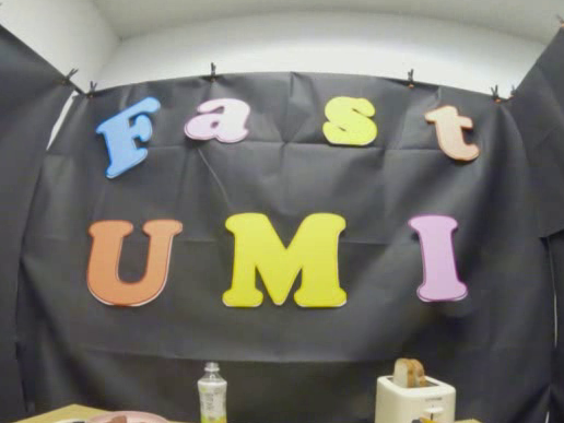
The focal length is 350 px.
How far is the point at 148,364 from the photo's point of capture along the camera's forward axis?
85.2 centimetres

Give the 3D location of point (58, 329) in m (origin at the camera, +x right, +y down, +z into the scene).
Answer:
(-0.711, 0.358, 0.872)

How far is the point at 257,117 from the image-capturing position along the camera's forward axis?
120.9cm

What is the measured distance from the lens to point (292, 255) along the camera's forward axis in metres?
1.00

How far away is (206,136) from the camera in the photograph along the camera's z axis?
3.806 ft

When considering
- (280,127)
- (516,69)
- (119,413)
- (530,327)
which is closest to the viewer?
(119,413)

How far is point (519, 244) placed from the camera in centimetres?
96.9

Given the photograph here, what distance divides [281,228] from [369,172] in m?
0.36

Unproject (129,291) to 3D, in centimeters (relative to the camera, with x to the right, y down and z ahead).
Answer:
(-45.4, 24.2, 94.5)

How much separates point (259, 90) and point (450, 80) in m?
0.81

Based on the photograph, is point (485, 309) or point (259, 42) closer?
point (485, 309)

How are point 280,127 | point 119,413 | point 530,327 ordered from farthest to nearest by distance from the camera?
point 280,127 → point 530,327 → point 119,413

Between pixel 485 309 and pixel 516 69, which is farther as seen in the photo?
pixel 516 69

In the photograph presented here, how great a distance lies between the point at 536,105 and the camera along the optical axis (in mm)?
1003

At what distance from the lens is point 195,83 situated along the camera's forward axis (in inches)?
50.52

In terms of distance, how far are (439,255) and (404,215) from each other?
0.18m

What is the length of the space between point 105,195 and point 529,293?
142.7 centimetres

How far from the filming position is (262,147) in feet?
3.78

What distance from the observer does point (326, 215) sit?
1049 mm

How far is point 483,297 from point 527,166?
617 millimetres

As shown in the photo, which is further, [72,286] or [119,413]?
[72,286]

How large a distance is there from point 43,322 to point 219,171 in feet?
2.60

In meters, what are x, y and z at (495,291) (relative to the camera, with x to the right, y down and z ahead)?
(0.662, 0.255, 0.923)
